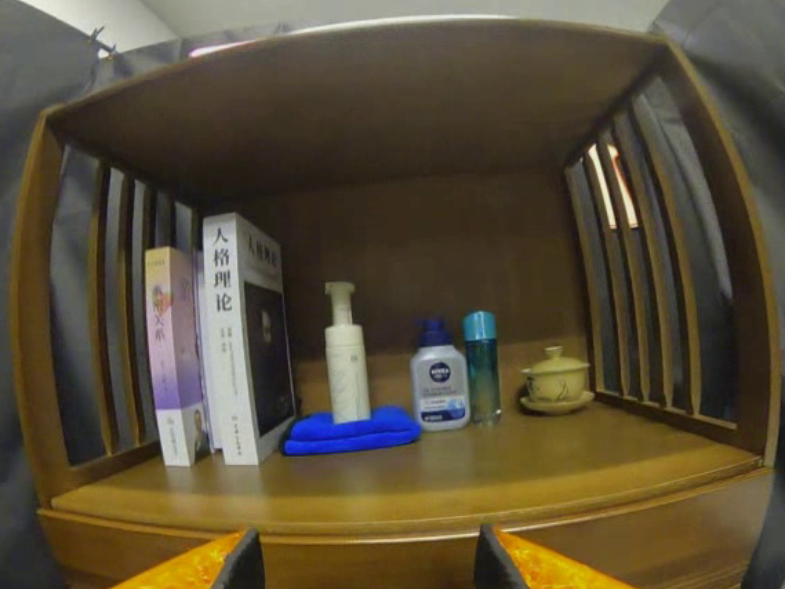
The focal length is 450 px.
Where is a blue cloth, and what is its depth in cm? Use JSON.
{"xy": [319, 433], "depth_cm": 42.0}
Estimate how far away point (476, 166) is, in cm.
53.1
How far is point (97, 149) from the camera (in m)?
0.347
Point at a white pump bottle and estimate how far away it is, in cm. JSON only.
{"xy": [344, 341], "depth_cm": 48.2}
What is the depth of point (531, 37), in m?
0.252
